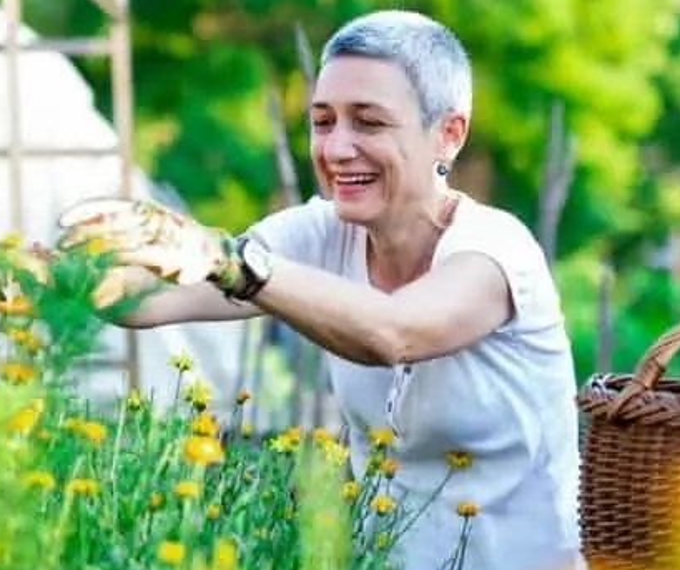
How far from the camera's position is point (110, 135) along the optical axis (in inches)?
494

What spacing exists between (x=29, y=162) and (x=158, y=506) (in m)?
9.52

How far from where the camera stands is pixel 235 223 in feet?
78.9

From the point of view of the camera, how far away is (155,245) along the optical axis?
2146mm

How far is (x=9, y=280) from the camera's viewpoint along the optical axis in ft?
7.39

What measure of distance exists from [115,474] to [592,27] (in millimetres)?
24938

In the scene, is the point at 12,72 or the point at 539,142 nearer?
the point at 12,72

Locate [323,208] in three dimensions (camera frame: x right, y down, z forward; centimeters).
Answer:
(-2, -11, 298)

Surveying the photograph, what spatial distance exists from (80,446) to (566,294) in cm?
1624

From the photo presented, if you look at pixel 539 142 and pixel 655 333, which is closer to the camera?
pixel 655 333

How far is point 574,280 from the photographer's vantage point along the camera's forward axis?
21007mm

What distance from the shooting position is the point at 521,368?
277cm

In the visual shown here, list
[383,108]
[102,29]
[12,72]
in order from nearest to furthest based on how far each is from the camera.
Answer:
[383,108] → [12,72] → [102,29]

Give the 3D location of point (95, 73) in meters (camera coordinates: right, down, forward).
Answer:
(-2.93, -2.53, 24.66)

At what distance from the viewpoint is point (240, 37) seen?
2603 centimetres

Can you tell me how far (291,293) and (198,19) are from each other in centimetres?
2425

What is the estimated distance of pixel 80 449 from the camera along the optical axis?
2601 mm

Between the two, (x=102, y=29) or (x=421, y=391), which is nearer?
(x=421, y=391)

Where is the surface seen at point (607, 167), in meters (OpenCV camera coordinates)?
(3.51, -1.55, 26.84)

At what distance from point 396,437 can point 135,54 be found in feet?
79.1

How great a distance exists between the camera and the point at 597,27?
2696 centimetres

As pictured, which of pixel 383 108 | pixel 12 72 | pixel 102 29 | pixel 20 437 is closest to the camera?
pixel 20 437

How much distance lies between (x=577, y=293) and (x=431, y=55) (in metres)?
17.2
